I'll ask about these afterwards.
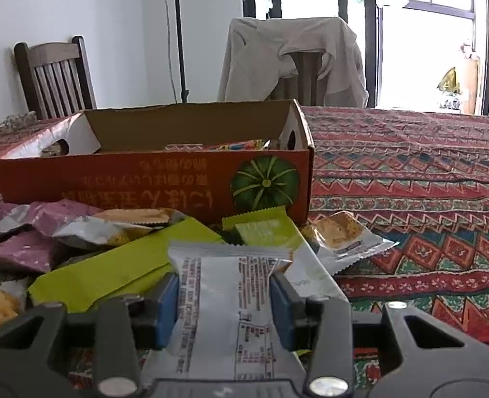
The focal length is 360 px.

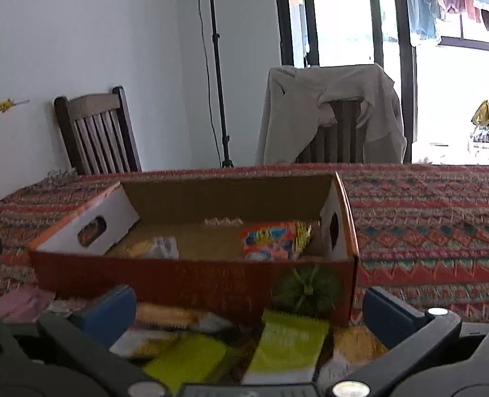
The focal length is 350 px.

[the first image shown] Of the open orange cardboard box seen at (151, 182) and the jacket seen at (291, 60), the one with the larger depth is the jacket.
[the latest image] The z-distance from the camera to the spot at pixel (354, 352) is 23 cm.
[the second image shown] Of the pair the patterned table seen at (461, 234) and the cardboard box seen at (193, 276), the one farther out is the patterned table.
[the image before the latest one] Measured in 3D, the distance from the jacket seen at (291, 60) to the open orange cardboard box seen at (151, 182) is 109 cm.
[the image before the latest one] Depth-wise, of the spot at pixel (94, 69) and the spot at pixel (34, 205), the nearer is the spot at pixel (34, 205).
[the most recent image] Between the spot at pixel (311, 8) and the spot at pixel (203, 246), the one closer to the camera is the spot at pixel (203, 246).
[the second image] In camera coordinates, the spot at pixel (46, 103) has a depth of 92 cm.
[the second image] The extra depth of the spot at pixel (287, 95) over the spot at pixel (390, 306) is 116 cm.
